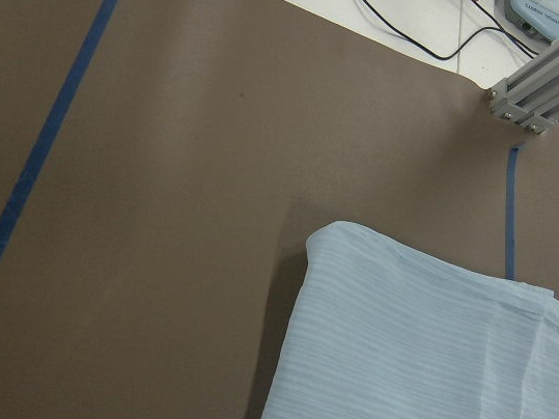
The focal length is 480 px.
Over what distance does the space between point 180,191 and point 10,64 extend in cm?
14.7

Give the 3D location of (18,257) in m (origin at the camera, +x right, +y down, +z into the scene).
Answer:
(-0.163, 0.030, 0.303)

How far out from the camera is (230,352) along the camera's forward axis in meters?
0.328

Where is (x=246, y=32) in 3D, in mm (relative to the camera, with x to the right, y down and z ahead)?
(-29, -154, 422)

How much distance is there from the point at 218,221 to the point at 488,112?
31.2cm

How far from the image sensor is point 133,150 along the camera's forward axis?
0.351 meters

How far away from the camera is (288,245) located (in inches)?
14.53

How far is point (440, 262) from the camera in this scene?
41.0 centimetres

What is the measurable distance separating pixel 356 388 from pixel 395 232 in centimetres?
13.2

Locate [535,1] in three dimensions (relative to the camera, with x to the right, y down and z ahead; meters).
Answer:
(0.389, -0.316, 0.725)

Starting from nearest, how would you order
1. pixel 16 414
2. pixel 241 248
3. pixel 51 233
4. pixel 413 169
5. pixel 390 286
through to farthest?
1. pixel 16 414
2. pixel 51 233
3. pixel 241 248
4. pixel 390 286
5. pixel 413 169

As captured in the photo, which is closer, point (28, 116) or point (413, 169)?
point (28, 116)

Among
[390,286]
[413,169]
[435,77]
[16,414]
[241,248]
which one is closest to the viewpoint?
[16,414]

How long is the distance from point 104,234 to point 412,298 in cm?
24.1

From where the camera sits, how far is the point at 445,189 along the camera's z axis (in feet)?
1.445

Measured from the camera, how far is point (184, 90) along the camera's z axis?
1.252 feet

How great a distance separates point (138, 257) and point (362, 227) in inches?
6.88

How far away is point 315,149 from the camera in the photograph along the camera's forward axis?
40.6cm

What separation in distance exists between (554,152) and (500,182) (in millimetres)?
94

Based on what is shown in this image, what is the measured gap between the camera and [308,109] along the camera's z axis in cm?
41.7

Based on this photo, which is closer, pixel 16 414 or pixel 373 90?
pixel 16 414

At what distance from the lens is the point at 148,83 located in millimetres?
373

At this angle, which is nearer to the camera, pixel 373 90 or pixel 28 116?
pixel 28 116
